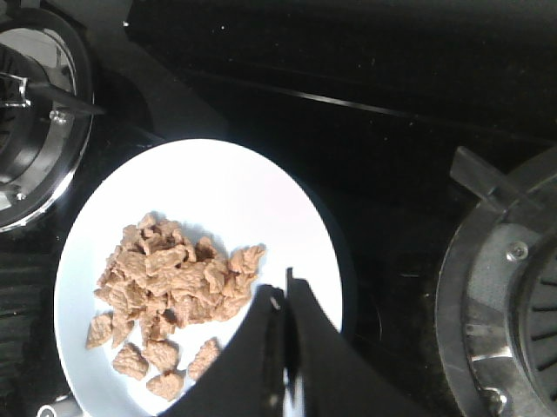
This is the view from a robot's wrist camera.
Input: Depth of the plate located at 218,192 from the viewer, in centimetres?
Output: 26.1
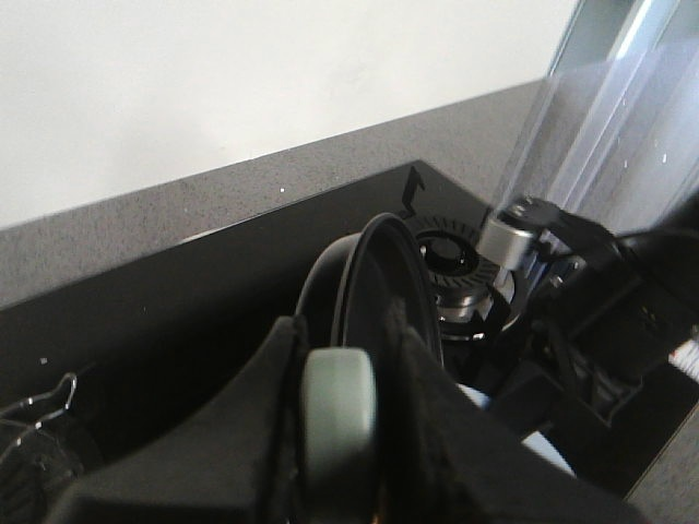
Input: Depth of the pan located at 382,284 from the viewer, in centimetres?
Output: 22.9
